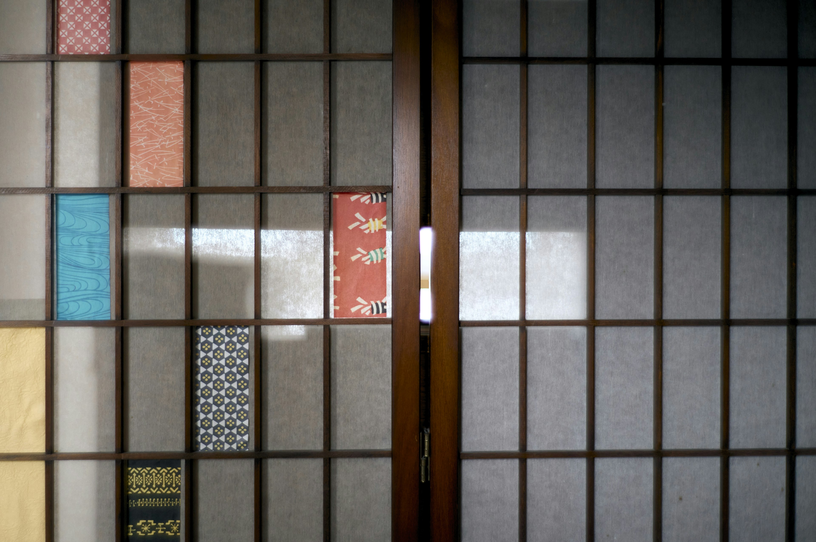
Q1. I'd like the real length of the salmon patterned paper patch at [360, 255], please.
A1. Around 0.218 meters.

Q2. what's the real distance the vertical wooden slat at [257, 290] to the salmon patterned paper patch at [360, 255]
A2. Around 0.191 meters.

Q3. will need to grip the salmon patterned paper patch at [360, 255], how wide is it
A3. Around 0.093 meters.

Q4. How wide is the triangle and circle patterned paper at [223, 388] where the fingers would close on it?
A4. Around 0.095 meters.

Q5. From the camera, how far is the salmon patterned paper patch at [360, 255]?
A5. Around 1.010 meters.

Q6. What's the biggest dimension of the triangle and circle patterned paper at [223, 388]?
A6. Around 0.218 meters.

